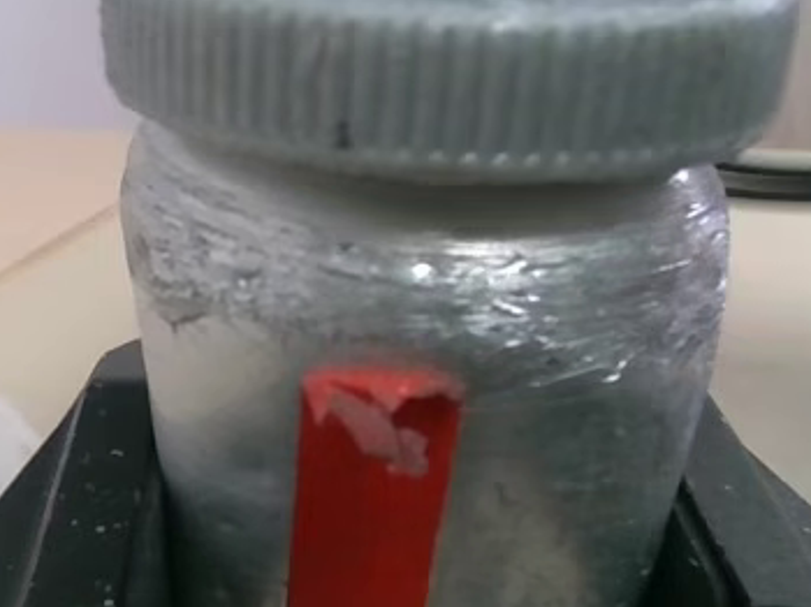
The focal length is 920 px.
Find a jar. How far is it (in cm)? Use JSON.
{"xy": [408, 508], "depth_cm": 5.9}
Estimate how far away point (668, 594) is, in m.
0.07
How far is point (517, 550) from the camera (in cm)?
6.1
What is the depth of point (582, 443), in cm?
5.9
